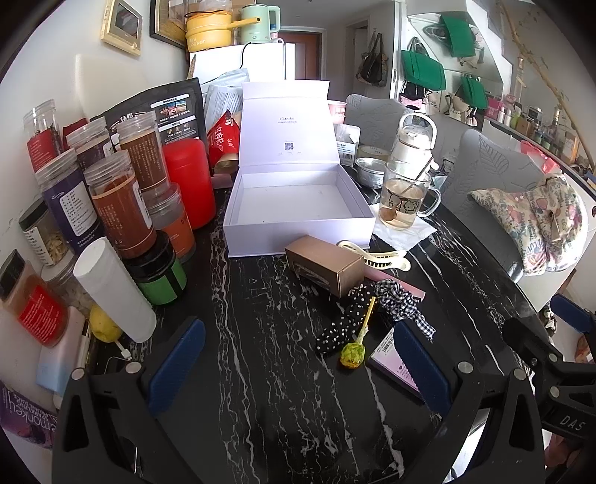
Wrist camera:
1. To crop this photo so the cream hair clip stays in but the red canister is cut off, which side should I trim from, right or left?
left
2. Wiping the photo from its right edge toward its left edge, which gets reached sooner, the cream hair clip or the red canister?
the cream hair clip
3. Would the cream hair clip need a longer hook than the white tube to pull it in to the camera?
yes
4. If the camera pans right, will the white tube drift toward the middle of the frame?
no
5. Which way should the camera turn, left or right, for the white tube to leave the frame before whatever is at the centre of the current view does?
right
